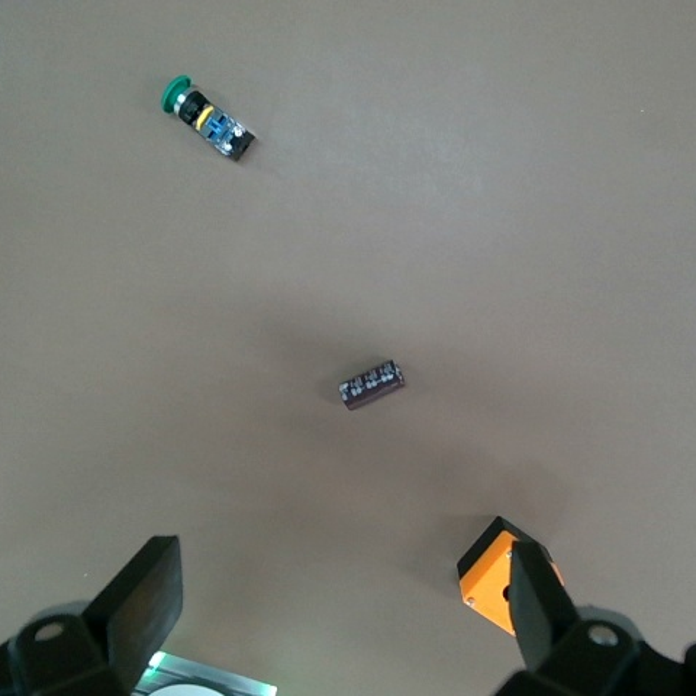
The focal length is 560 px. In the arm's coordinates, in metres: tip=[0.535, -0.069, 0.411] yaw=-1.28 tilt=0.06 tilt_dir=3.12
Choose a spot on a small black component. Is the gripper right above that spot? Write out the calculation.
Small black component: at (376, 383)
Where the gripper would land: (381, 337)
Gap right in the image ≈ -0.006 m
Gap up in the image ≈ -0.043 m
Image right, in the arm's axes = (cos(yaw), sin(yaw)) = (cos(-1.28), sin(-1.28)) = (0.287, -0.958)
Image up, in the arm's axes = (-sin(yaw), cos(yaw)) = (0.958, 0.287)
Move = gap right × image right + gap up × image up = -0.006 × (0.287, -0.958) + (-0.043) × (0.958, 0.287) = (-0.043, -0.007) m
Goal = tip + move = (0.535, -0.069) + (-0.043, -0.007) = (0.492, -0.076) m
Distance to move = √((-0.043)² + (-0.007)²) = 0.044 m
Lined up (within 0.02 m)? 0.044 ≥ 0.02, so no
